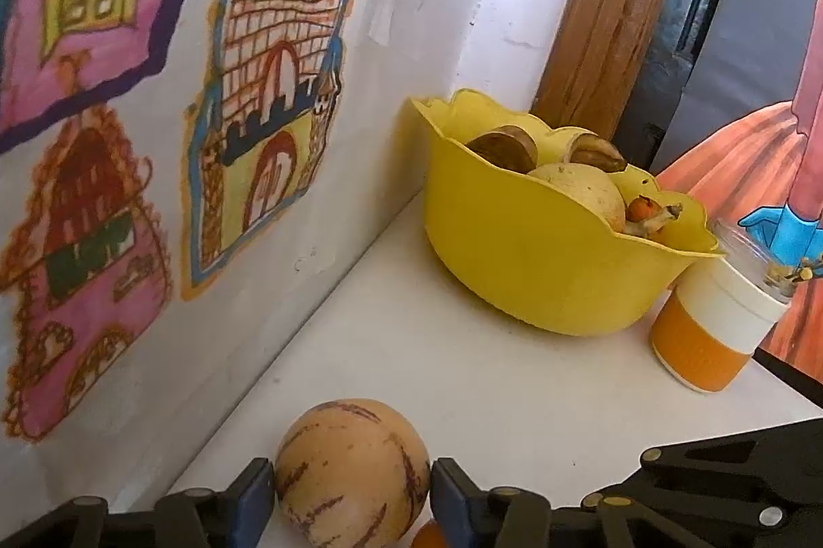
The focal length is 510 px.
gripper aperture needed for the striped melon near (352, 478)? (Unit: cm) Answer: 4.6 centimeters.
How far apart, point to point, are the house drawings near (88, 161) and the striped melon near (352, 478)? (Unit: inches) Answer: 4.1 inches.
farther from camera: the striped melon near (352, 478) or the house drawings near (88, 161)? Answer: The striped melon.
